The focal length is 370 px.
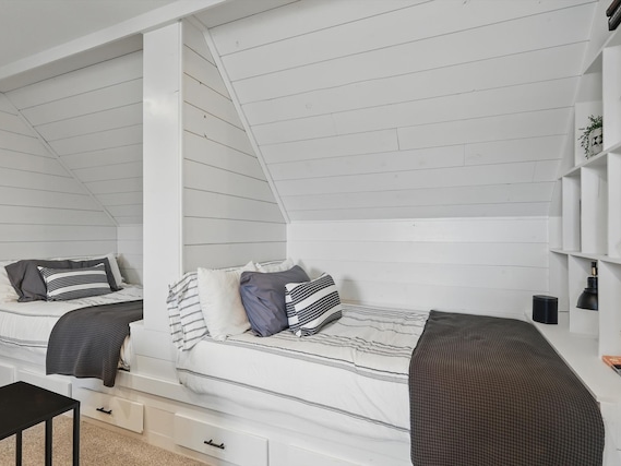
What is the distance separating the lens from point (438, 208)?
2.50 meters

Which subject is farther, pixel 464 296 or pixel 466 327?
pixel 464 296

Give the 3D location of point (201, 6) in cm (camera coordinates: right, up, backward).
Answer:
(-51, 107, -174)

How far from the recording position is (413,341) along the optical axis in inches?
69.5

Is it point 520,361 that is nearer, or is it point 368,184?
point 520,361

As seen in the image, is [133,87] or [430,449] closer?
[430,449]

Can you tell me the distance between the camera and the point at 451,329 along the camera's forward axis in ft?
6.62

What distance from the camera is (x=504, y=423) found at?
3.99 feet

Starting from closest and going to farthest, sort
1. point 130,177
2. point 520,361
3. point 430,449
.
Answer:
point 430,449, point 520,361, point 130,177

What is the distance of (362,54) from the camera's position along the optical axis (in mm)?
1876

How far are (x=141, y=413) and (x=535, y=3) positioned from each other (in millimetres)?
2614

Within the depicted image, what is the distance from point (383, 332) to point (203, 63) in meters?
1.71

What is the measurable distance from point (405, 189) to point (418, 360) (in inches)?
49.5

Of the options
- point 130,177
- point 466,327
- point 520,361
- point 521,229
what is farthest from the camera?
point 130,177

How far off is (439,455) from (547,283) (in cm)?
156

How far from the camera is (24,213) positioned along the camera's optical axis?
2.82 metres

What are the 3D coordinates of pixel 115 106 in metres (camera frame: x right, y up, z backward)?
(-1.32, 0.86, -2.48)

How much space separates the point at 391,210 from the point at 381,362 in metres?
1.36

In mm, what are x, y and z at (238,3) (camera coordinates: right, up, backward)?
(-347, 1098, -1780)

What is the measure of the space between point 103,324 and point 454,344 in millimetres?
1786

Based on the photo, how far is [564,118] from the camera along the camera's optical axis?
1931 millimetres

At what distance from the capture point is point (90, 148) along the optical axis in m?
2.85

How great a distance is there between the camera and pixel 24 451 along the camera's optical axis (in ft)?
5.86
